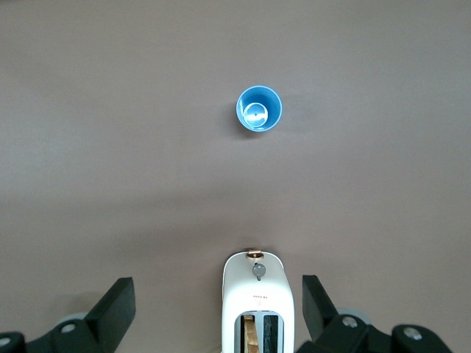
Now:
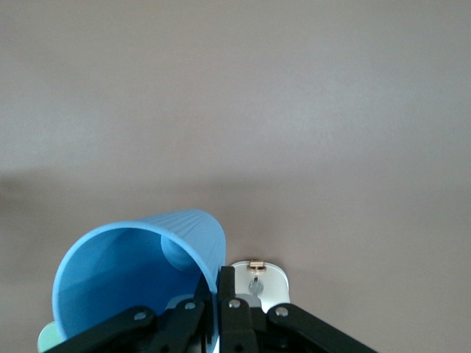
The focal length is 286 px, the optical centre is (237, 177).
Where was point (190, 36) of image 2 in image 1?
[179, 47]
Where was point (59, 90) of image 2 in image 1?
[52, 101]
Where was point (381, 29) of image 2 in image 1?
[349, 37]
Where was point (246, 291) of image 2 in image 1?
[250, 275]
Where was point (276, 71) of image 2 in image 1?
[260, 76]
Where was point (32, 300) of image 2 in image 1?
[33, 311]
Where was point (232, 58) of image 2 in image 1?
[219, 66]
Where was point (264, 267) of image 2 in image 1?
[262, 254]
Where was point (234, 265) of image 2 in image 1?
[233, 255]
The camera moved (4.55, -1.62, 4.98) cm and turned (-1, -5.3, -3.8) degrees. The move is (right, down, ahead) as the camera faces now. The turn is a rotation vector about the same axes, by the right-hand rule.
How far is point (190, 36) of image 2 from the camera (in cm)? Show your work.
In image 1: (179, 47)
Lens distortion: small
With the camera's turn undone = (179, 47) rotated by (1, 5.3, 3.8) degrees = (215, 40)
Shift in x = 215 - 190 = 25 px
Pixels from centre = 215 - 237 = -22 px
Depth = (focal length * move right - pixels from centre * move ahead) / shift = (286 * 4.55 - (-22) * 4.98) / 25 = (1301.3 - (-109.56)) / 25 = 1410.86 / 25 = 56.4 cm
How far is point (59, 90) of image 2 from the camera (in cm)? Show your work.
In image 1: (52, 101)
Lens distortion: small
With the camera's turn undone = (52, 101) rotated by (1, 5.3, 3.8) degrees = (92, 89)
Shift in x = 92 - 59 = 33 px
Pixels from centre = 92 - 237 = -145 px
Depth = (focal length * move right - pixels from centre * move ahead) / shift = (286 * 4.55 - (-145) * 4.98) / 33 = (1301.3 - (-722.1)) / 33 = 2023.4 / 33 = 61.3 cm
